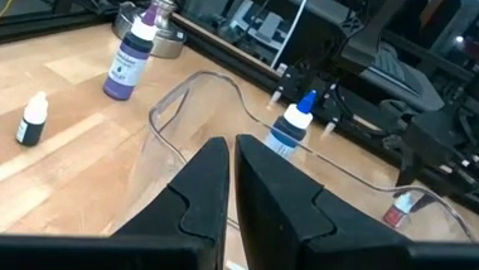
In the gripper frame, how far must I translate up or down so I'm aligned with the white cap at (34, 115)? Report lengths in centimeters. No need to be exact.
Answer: down: 9
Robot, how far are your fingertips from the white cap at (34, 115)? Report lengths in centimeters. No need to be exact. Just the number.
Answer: 27
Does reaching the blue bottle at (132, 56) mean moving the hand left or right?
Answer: left
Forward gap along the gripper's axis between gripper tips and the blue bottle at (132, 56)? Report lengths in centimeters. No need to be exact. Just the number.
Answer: 36
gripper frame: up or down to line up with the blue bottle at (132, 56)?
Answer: down
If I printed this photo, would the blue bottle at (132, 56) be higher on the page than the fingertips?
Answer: yes
